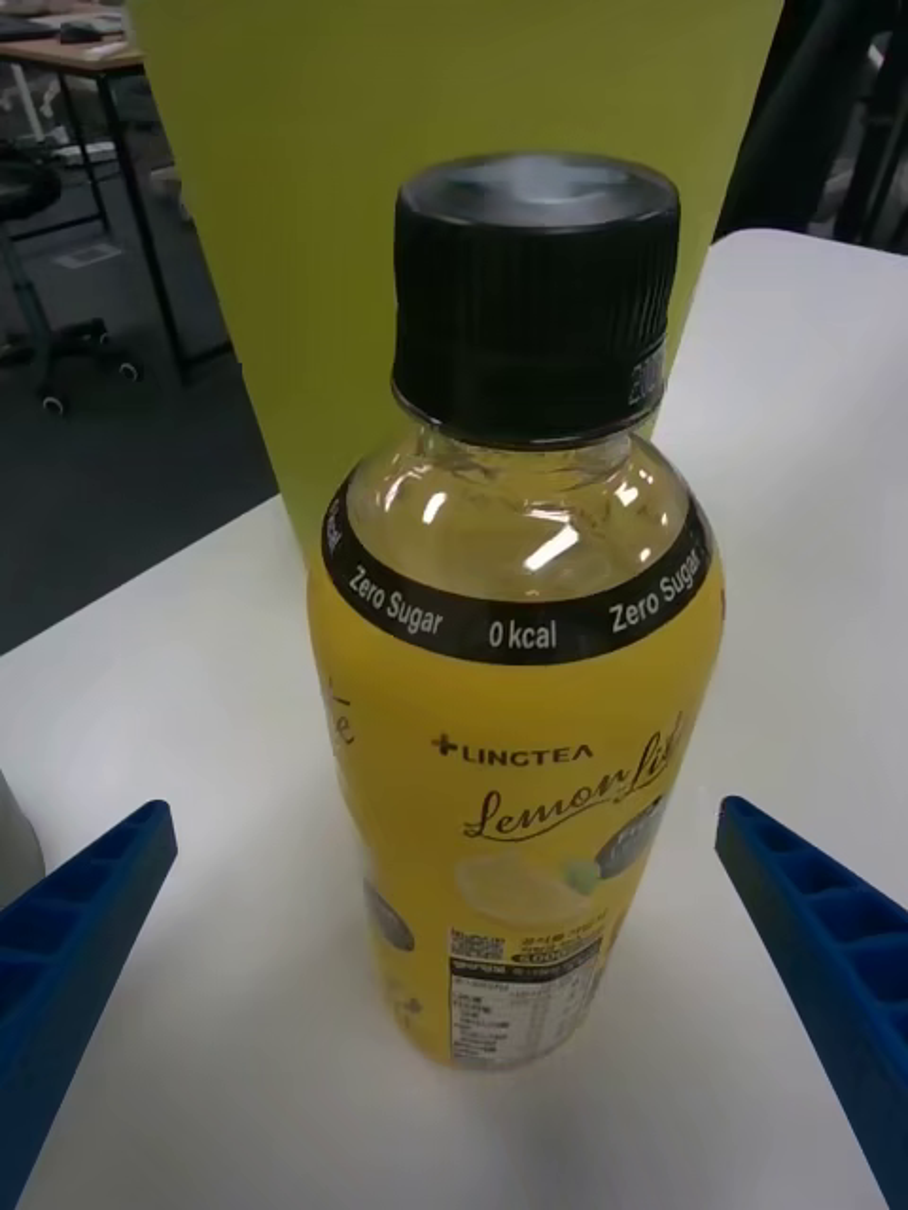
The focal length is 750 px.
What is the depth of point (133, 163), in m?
1.647
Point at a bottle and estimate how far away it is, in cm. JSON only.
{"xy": [515, 645], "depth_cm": 8.7}
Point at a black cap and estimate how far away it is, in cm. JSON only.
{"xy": [509, 299], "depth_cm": 7.1}
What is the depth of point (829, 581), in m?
0.338
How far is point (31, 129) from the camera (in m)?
3.373
